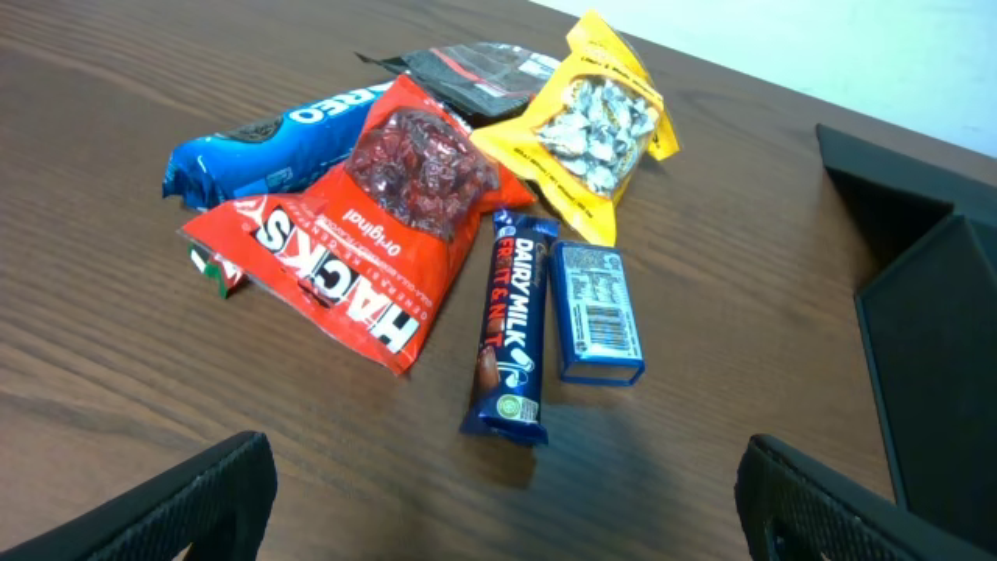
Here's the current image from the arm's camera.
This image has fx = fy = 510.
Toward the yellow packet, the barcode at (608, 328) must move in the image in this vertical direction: up.
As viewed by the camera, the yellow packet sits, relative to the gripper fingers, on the right.
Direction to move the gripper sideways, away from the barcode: left.
